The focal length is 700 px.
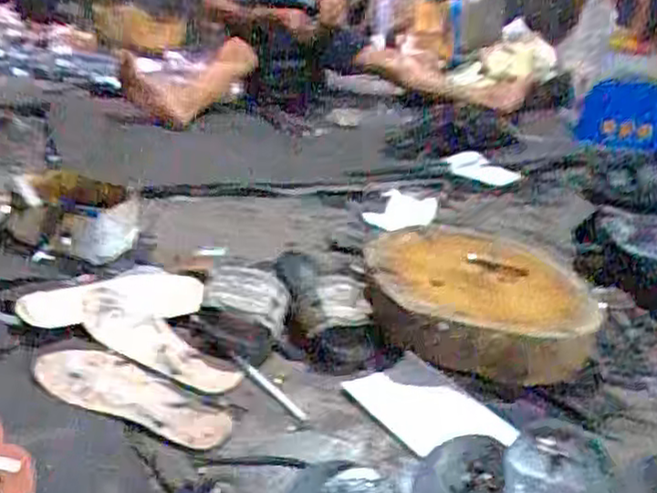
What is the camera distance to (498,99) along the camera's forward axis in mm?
2092

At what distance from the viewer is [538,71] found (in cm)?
199.6

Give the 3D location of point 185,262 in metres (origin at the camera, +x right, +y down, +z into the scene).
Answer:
(-0.222, 0.025, 1.084)

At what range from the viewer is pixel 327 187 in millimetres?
1464

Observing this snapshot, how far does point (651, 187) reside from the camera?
1.489 m

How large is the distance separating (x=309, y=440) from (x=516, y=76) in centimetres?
153.8

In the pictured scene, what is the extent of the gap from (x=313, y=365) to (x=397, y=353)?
0.111 meters

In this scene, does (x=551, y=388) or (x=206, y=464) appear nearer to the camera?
(x=206, y=464)

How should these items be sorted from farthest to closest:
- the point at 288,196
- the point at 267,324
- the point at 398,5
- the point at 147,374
the point at 398,5, the point at 288,196, the point at 267,324, the point at 147,374

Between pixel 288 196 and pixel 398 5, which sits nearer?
pixel 288 196

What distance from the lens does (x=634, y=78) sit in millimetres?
1655

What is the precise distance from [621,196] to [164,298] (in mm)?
1013

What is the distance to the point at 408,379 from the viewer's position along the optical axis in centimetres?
88.3

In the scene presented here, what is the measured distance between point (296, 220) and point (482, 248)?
471 mm

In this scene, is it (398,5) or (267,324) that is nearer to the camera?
(267,324)

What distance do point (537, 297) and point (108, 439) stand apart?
626 millimetres

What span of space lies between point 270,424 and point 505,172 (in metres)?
1.026

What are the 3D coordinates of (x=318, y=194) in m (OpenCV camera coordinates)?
(-0.020, -0.112, 1.488)

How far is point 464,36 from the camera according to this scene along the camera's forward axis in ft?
6.959

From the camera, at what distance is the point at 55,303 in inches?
35.77

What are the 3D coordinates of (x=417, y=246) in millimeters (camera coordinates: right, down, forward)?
(132, 1, 1036)

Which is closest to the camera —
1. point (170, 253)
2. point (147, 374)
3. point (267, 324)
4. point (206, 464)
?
point (206, 464)

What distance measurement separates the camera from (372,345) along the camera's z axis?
0.913 metres
